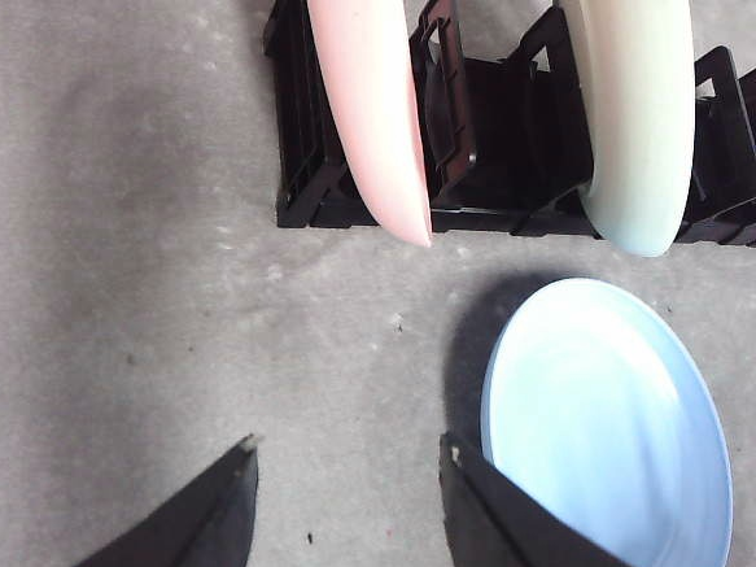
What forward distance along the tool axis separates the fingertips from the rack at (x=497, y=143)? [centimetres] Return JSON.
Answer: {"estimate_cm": 29.0}
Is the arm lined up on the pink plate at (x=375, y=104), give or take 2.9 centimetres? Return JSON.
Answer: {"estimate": false}
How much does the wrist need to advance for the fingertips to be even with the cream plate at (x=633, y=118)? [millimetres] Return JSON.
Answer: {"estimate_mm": 165}
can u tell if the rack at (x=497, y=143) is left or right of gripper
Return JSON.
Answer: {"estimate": "right"}
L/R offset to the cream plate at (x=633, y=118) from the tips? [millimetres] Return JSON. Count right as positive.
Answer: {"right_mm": 121}
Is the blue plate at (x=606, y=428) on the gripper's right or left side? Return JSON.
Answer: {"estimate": "right"}
